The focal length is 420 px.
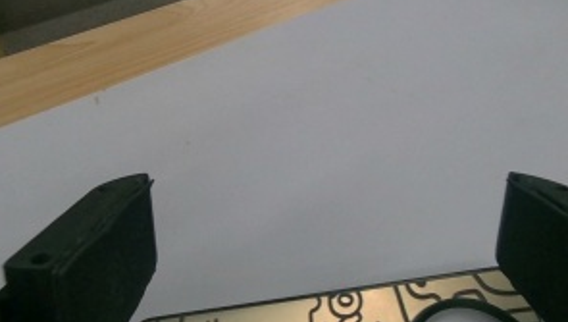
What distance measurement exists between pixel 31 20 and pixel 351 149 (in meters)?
1.451

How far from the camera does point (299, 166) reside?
0.743 feet

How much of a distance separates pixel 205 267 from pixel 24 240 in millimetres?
89

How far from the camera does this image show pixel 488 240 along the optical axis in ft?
0.659

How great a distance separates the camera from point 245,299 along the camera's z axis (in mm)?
181

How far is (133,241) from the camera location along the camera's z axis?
0.089m

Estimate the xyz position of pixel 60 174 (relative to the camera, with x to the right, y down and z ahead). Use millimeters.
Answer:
(-118, 7, 220)

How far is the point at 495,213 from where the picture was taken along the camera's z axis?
0.689 feet

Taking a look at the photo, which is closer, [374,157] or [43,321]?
[43,321]

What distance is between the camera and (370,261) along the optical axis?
0.633 ft

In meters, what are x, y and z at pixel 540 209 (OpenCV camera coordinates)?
(0.051, 0.010, 0.083)

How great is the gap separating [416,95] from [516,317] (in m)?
0.141

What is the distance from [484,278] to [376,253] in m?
0.047

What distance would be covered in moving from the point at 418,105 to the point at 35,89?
0.253 meters

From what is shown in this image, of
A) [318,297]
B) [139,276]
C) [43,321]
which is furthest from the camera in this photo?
[318,297]

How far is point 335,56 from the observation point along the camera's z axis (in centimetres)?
28.5

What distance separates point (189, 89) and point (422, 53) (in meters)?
0.159

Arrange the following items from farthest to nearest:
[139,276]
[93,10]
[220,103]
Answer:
1. [93,10]
2. [220,103]
3. [139,276]

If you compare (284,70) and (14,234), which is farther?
(284,70)

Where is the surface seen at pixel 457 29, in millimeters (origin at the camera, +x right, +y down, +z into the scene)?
(127, -96, 307)

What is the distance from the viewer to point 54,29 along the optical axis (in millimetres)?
1305

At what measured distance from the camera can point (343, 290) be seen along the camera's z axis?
175 millimetres

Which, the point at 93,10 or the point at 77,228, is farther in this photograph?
the point at 93,10
